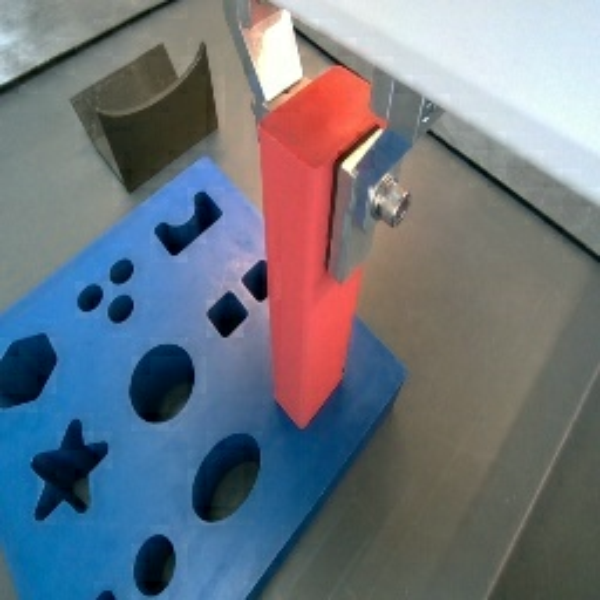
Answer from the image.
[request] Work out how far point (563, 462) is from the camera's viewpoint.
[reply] 26.0 cm.
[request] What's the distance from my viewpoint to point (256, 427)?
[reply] 23.0 cm.
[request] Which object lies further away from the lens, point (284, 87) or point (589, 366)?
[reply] Point (589, 366).
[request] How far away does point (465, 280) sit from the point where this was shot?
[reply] 33.5 cm.
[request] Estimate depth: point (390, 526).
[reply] 25.1 cm.
